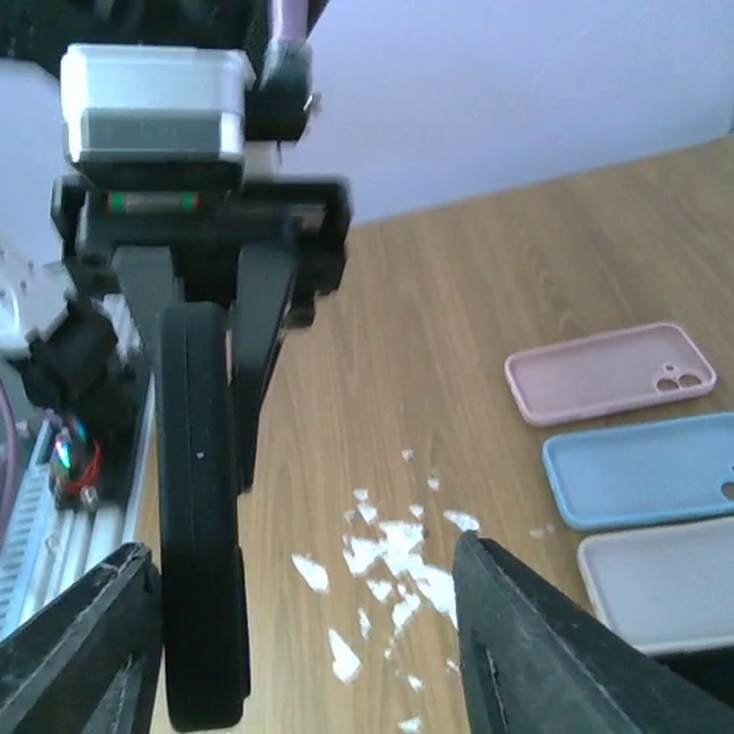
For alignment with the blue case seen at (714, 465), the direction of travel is right.
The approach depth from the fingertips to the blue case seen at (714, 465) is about 28 cm.
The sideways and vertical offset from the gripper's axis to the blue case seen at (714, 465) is 29 cm right and 18 cm down.
